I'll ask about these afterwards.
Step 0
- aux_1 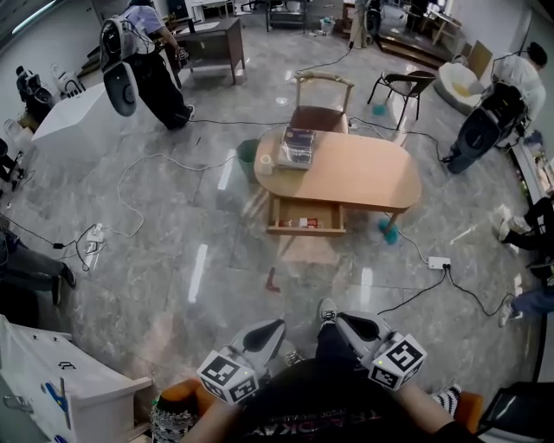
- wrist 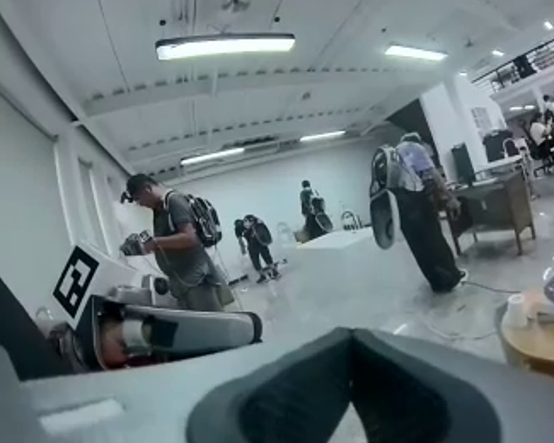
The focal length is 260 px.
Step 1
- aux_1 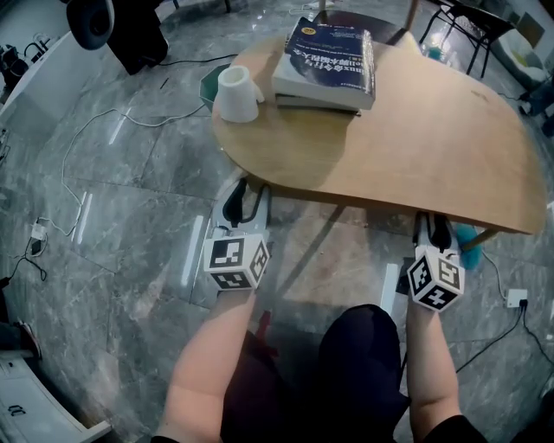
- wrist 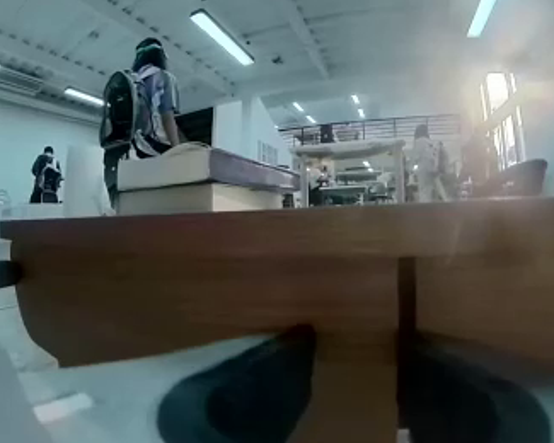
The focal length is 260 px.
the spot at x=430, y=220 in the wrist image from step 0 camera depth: 1.8 m.
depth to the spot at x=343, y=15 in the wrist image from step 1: 2.6 m.
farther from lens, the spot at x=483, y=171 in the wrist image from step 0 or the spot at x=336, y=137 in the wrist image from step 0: The spot at x=336, y=137 in the wrist image from step 0.
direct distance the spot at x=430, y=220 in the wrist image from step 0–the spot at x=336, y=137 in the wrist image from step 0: 3.5 m.
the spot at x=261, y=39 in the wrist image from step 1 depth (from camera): 3.3 m.
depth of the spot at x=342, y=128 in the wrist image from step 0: 4.7 m.
